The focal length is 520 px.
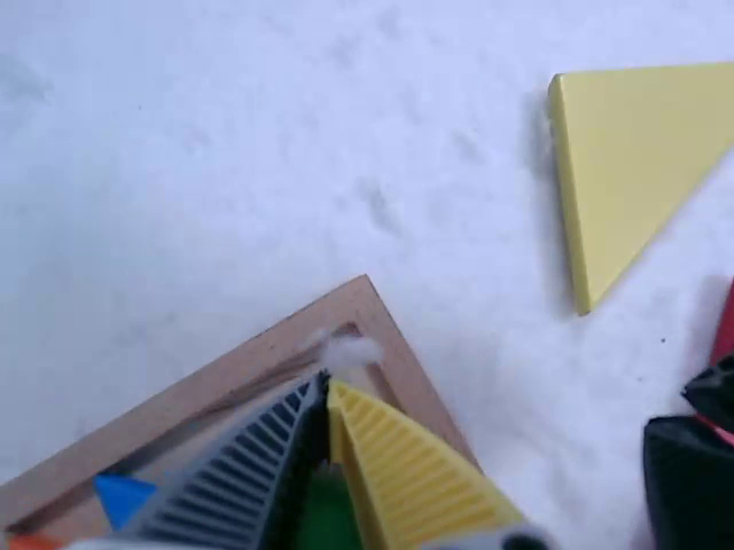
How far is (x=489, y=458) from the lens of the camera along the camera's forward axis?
0.472 ft

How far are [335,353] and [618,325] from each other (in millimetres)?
80

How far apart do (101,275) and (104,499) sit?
0.064 meters

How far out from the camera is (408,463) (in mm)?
97

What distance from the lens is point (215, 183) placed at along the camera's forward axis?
0.159 metres

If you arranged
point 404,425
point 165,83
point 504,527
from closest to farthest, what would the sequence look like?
point 504,527
point 404,425
point 165,83

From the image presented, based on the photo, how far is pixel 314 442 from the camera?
0.110m

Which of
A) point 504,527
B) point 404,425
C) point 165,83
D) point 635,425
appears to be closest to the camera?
point 504,527

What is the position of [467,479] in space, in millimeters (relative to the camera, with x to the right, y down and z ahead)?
(18, 35, 91)

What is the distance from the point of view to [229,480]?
0.088 m

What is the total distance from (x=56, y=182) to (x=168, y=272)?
47mm

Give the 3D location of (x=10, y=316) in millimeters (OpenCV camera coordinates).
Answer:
(-109, 12, 158)

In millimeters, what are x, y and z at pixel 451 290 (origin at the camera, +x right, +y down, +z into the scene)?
(24, 3, 149)

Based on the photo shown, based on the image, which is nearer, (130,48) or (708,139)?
(708,139)

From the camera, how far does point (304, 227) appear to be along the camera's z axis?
0.510ft

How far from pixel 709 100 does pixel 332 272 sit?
0.118m

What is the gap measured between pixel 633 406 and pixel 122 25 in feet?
0.652

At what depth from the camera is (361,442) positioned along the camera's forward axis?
104 millimetres

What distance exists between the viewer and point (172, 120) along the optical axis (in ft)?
0.535

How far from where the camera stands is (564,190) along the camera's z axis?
0.497ft

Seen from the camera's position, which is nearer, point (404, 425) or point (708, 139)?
point (404, 425)

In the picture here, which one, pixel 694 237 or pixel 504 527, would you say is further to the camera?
pixel 694 237

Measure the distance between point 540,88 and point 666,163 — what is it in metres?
0.042
